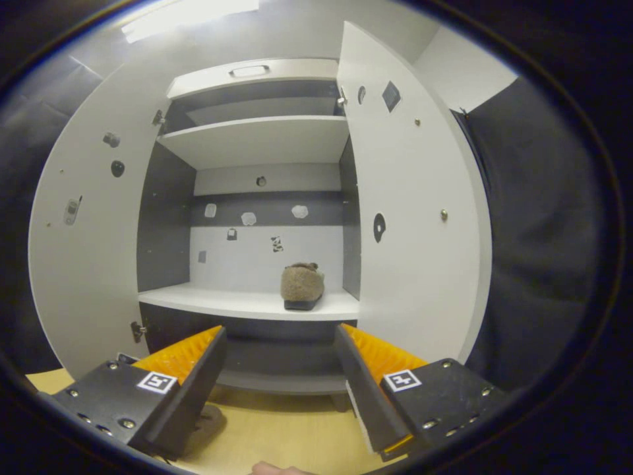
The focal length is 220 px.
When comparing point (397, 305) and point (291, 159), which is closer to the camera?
point (397, 305)

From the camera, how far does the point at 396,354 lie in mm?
98

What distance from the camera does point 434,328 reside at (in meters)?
0.139

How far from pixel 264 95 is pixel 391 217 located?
1.759 ft

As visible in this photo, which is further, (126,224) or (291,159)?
(291,159)

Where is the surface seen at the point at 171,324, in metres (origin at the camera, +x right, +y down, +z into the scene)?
(-0.389, 0.278, 0.436)

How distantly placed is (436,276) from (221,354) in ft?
0.568

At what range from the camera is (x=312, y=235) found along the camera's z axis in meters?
0.636

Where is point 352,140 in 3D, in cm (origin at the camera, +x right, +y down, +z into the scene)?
(7.8, -21.5, 37.4)

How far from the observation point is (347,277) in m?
0.564

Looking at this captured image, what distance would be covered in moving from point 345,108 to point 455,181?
0.373m

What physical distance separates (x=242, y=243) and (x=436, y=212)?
0.575 m

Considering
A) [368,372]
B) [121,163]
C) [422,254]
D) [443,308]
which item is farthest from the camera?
[121,163]

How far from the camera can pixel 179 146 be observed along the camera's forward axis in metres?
0.442

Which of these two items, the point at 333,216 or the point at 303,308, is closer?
the point at 303,308

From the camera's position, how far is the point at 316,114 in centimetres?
58.2

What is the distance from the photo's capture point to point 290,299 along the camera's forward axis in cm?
35.7

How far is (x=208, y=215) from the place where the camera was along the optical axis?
0.622 metres

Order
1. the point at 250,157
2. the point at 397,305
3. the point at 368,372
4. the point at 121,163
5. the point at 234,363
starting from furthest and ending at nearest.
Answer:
1. the point at 250,157
2. the point at 234,363
3. the point at 121,163
4. the point at 397,305
5. the point at 368,372

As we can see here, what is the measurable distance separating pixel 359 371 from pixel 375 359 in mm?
13

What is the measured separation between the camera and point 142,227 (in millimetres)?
363

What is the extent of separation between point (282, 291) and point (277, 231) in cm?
29.7

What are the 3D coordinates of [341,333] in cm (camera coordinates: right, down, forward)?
(2.0, 7.4, 13.2)
